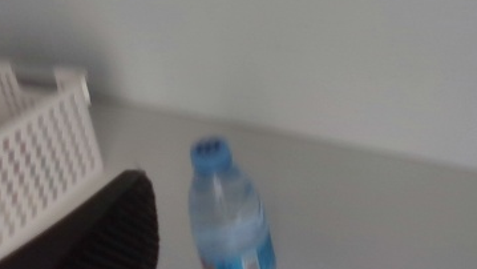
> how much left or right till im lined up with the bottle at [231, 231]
Left 6.6 cm.
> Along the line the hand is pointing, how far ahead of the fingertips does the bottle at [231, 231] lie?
29.3 cm.
